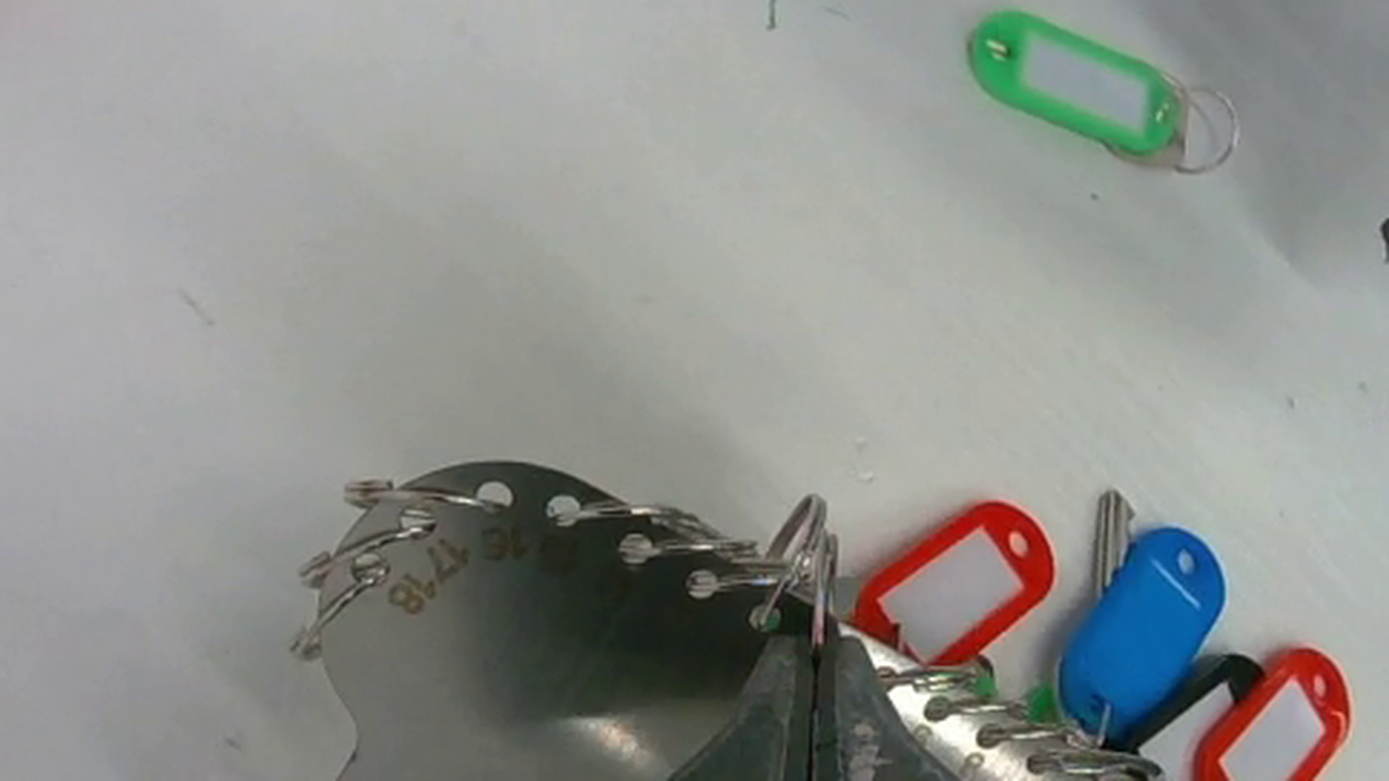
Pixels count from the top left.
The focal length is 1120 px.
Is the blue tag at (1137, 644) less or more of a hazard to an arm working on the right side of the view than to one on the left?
more
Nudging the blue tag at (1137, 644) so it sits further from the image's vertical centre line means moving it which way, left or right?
right
